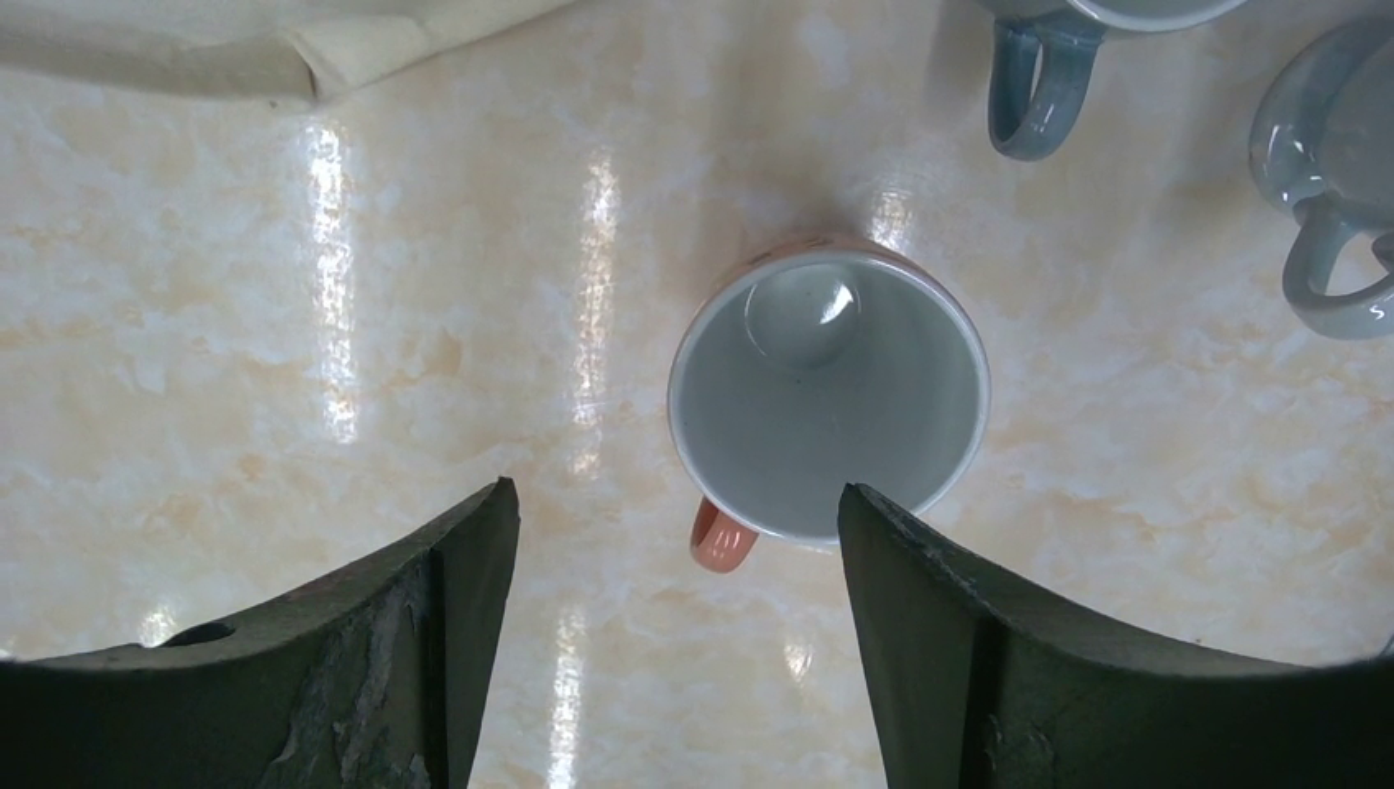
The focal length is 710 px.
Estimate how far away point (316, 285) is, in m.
0.287
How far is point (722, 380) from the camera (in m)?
0.226
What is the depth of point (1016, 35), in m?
0.212
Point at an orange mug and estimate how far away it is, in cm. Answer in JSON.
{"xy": [830, 411], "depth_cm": 24.8}
